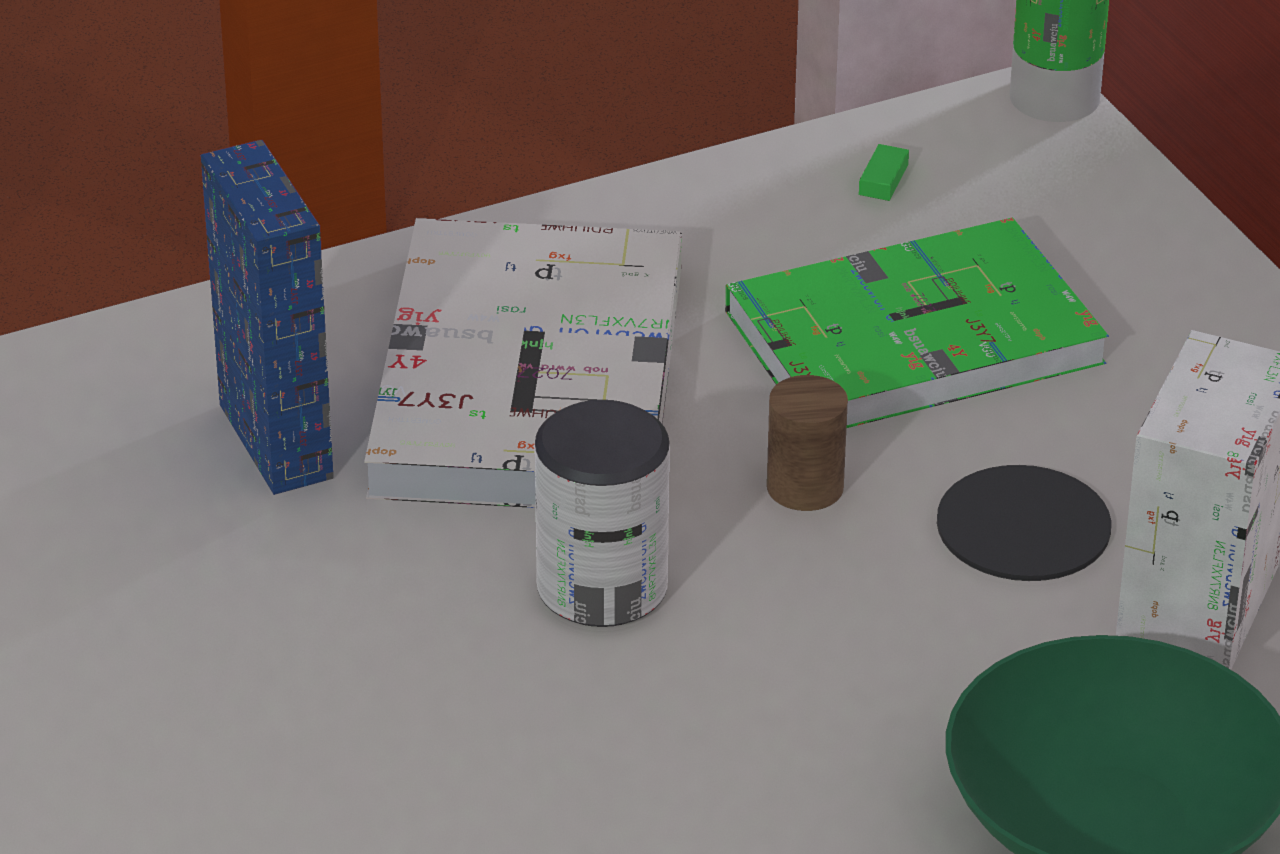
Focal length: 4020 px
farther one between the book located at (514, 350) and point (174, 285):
Point (174, 285)
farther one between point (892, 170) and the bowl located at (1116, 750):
Point (892, 170)
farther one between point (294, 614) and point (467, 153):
Point (467, 153)
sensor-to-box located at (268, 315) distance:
2.26 metres
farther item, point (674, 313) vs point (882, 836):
Point (674, 313)
